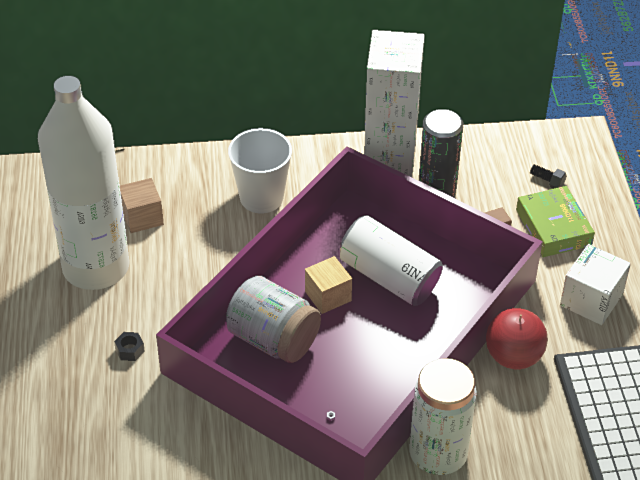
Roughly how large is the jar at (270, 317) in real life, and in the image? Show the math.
True size ≈ 11.4 cm
Endpoints: (232, 297), (313, 341)
Size in pixels = √((313 - 232)² + (341 - 297)²) = 92 px
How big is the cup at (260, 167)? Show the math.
True size ≈ 11.1 cm
Endpoints: (260, 129), (260, 212)
Size in pixels = 212 - 129 = 83 px
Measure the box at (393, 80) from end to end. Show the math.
True size ≈ 18.4 cm
Endpoints: (387, 165), (397, 32)
Size in pixels = √((397 - 387)² + (165 - 32)²) = 133 px
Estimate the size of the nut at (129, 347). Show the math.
True size ≈ 3.6 cm
Endpoints: (129, 332), (129, 360)
Size in pixels = 360 - 332 = 28 px
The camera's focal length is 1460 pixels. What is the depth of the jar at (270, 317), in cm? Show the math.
Depth = focal length · true size / size in pixels = 1460 · 11.4 / 92 = 180.9 cm
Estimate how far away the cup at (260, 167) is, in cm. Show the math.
Depth = focal length · true size / size in pixels = 1460 · 11.1 / 83 = 195.3 cm
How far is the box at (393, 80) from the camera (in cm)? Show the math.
Depth = focal length · true size / size in pixels = 1460 · 18.4 / 133 = 202.0 cm
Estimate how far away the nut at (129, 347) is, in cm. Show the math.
Depth = focal length · true size / size in pixels = 1460 · 3.6 / 28 = 187.7 cm
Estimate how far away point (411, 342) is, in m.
1.823
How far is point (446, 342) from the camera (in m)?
1.823
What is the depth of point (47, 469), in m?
1.696
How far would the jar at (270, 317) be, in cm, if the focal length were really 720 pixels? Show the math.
Depth = focal length · true size / size in pixels = 720 · 11.4 / 92 = 89.2 cm
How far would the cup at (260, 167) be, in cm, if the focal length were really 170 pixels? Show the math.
Depth = focal length · true size / size in pixels = 170 · 11.1 / 83 = 22.7 cm
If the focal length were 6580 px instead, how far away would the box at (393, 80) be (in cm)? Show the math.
Depth = focal length · true size / size in pixels = 6580 · 18.4 / 133 = 910.3 cm
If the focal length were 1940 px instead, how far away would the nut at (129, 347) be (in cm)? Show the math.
Depth = focal length · true size / size in pixels = 1940 · 3.6 / 28 = 249.4 cm
